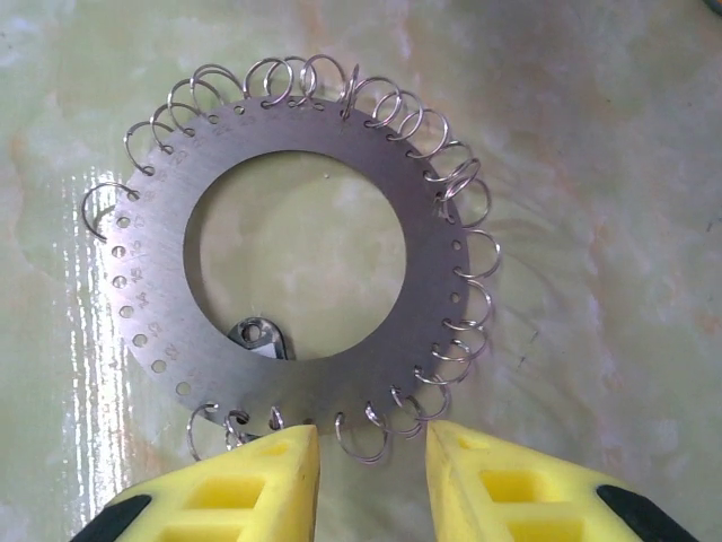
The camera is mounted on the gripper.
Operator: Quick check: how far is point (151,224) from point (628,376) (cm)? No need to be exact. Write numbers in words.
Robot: Twenty-one centimetres
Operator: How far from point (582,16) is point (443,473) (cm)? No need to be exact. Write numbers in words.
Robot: Twenty-five centimetres
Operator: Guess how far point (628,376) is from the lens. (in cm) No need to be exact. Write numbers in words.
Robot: Nineteen centimetres
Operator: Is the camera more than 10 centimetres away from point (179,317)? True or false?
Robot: True
